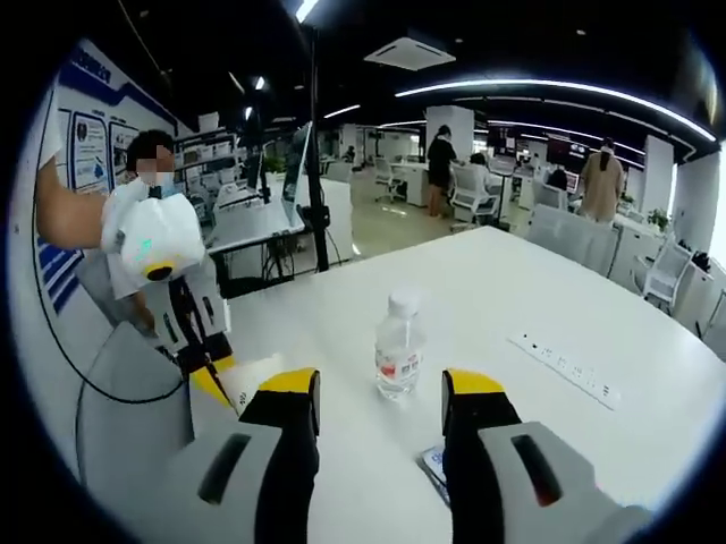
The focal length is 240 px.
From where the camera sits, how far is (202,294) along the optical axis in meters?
0.167

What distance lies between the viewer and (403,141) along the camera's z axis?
16.881 ft

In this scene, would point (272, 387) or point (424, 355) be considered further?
point (424, 355)

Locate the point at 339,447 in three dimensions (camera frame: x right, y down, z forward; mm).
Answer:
(-47, 240, 242)

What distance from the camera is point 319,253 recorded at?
761 millimetres

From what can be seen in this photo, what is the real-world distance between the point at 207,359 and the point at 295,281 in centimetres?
45.6

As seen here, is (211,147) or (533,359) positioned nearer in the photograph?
(533,359)

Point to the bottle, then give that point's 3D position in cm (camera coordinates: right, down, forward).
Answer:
[399,346], at (2.7, 9.3, 25.8)

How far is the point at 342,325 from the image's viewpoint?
1.526 ft

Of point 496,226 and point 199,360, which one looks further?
point 496,226

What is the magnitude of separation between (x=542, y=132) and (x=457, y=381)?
6.311 m

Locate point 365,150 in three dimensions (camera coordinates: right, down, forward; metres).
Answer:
(-0.236, -2.657, 5.170)

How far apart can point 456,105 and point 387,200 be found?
286.8 centimetres

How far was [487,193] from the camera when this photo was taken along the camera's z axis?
2.738 metres

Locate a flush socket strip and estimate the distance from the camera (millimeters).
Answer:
[567, 368], 313 millimeters

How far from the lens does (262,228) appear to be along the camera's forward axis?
54.5 centimetres

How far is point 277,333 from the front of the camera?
0.434m

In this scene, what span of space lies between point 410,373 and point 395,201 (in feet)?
15.604

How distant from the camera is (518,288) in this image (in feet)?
1.873
